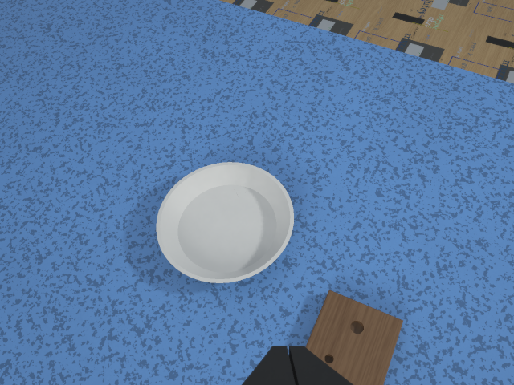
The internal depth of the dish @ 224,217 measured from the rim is 1.1cm.
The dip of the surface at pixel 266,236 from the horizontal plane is 0 degrees.
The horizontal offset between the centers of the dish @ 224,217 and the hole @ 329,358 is 10.4cm.
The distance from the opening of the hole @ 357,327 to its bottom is 0.3cm.
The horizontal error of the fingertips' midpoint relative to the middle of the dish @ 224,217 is 11.2cm.
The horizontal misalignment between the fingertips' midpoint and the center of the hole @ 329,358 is 2.9cm.
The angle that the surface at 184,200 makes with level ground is 49 degrees.
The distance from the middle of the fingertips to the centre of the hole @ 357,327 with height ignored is 5.2cm.
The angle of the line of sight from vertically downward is 33 degrees.
